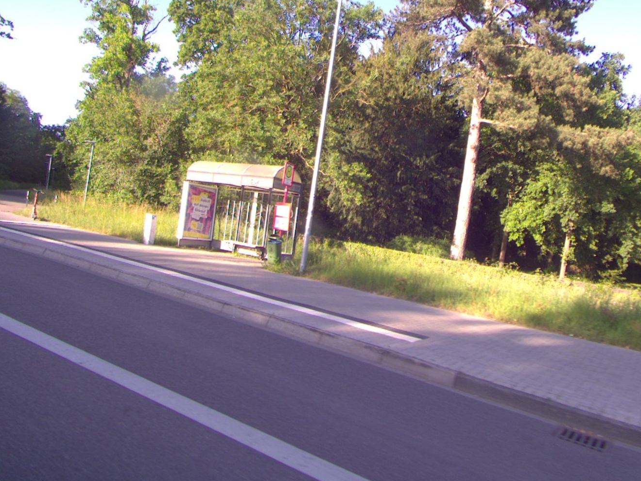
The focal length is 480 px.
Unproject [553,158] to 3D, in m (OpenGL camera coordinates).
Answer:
(18.81, 6.38, -36.96)

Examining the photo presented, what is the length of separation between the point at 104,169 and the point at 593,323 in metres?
33.3

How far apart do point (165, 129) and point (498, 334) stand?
2827cm

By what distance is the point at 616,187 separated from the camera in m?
30.2

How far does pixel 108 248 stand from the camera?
14.0m

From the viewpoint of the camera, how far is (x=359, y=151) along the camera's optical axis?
3782 centimetres

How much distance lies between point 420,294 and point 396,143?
29.9m

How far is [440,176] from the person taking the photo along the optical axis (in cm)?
3962

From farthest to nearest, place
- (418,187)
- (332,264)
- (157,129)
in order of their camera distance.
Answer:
(418,187) → (157,129) → (332,264)

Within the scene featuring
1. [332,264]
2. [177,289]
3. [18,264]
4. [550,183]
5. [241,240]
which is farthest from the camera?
[550,183]

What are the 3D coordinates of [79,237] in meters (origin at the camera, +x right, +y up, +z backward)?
(-7.84, 0.11, -16.60)

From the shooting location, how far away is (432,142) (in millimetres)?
41069

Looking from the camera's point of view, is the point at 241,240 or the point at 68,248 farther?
the point at 241,240

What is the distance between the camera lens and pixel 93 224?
1964 cm

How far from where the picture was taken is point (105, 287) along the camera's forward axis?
8.85 meters

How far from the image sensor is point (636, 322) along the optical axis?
8.80 metres

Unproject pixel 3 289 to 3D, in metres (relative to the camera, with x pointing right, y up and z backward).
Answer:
(-4.64, -0.69, -7.59)

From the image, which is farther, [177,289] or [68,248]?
[68,248]

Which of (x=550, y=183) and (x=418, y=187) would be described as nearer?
(x=550, y=183)

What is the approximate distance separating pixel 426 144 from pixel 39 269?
34.3 metres

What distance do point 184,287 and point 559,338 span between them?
697cm

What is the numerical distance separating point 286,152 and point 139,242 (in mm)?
16390

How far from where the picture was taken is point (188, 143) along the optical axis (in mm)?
33366
